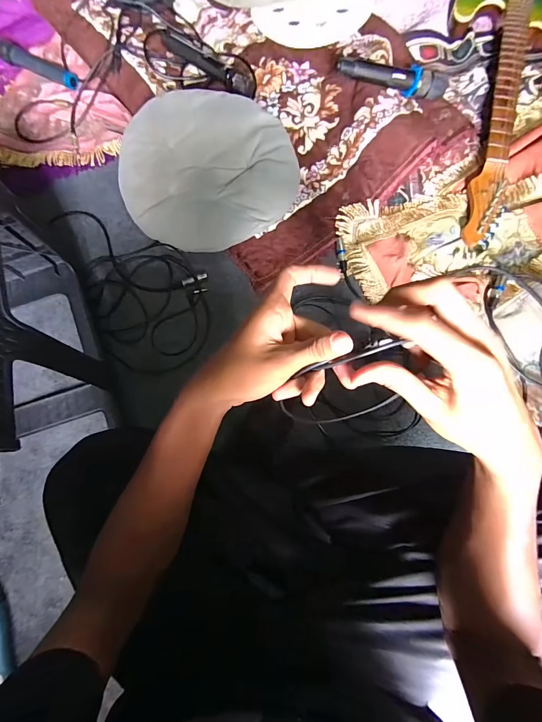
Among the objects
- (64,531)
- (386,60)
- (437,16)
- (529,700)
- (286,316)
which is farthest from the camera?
(437,16)

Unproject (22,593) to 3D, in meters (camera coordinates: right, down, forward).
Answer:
(-0.446, 0.418, 0.568)

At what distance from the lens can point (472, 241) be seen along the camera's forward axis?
620 millimetres

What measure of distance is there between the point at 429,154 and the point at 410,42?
0.33 m

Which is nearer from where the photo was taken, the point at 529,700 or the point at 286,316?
the point at 286,316

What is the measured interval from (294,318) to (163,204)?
0.56 m

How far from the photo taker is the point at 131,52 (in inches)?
28.79

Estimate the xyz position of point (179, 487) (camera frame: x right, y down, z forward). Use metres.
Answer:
(-0.088, 0.123, 0.307)

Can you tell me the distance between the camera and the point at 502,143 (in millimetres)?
641

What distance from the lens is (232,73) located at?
0.73 metres

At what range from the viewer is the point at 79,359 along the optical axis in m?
0.50

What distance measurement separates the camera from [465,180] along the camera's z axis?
2.191 ft

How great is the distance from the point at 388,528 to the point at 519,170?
2.471ft

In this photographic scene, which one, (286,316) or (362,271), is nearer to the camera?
(286,316)

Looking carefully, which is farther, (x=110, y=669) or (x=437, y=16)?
(x=437, y=16)

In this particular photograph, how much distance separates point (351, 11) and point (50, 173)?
2.701ft

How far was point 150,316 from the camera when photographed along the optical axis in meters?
0.68

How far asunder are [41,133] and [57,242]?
311 mm

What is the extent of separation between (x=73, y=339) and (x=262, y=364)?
1.997ft

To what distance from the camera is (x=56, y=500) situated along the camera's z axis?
371mm

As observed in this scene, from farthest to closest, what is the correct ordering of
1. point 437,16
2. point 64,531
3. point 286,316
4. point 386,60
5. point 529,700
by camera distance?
point 437,16 > point 386,60 > point 529,700 > point 64,531 > point 286,316

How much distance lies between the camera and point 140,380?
0.64 meters

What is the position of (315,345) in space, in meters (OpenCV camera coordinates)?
(0.035, -0.012, 0.247)
